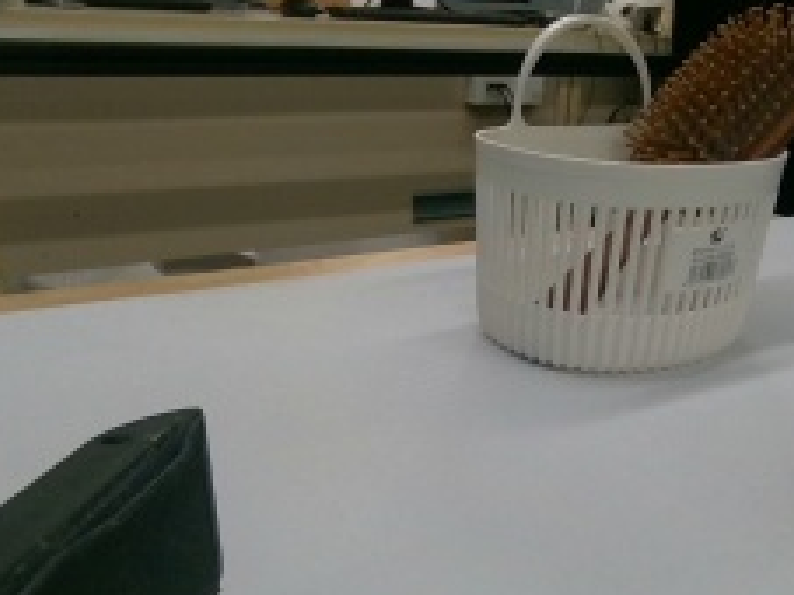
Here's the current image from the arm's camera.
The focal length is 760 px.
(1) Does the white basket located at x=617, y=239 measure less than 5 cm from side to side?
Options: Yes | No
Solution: No
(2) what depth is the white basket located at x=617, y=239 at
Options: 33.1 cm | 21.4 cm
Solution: 33.1 cm
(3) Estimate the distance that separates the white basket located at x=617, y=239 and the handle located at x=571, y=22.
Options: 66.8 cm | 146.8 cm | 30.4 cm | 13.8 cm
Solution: 13.8 cm
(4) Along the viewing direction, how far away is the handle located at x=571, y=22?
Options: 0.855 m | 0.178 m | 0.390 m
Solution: 0.390 m
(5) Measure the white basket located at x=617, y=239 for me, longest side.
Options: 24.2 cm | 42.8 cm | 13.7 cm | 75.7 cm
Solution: 13.7 cm
